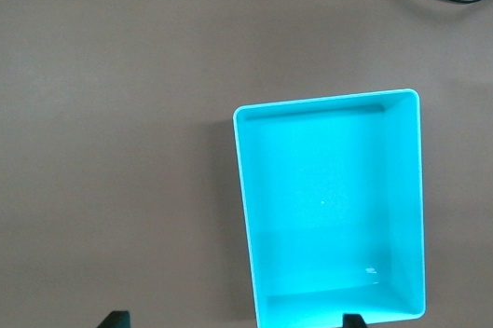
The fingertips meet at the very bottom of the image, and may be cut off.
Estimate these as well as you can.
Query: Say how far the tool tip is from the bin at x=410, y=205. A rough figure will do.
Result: About 419mm
